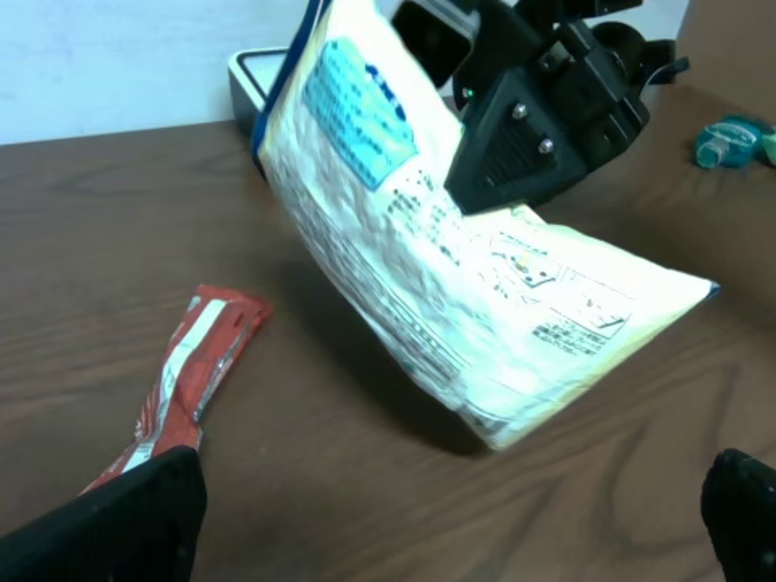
From where this photo was taken, how far away is the bottle at (728, 144)?

27.2 inches.

Tell me the width of the bottle at (728, 144) in the real world.

3.3 inches.

distance camera the red packet at (225, 316)

14.0 inches.

How far is the bottle at (728, 144) away from the red packet at (225, 316)?

25.8 inches.

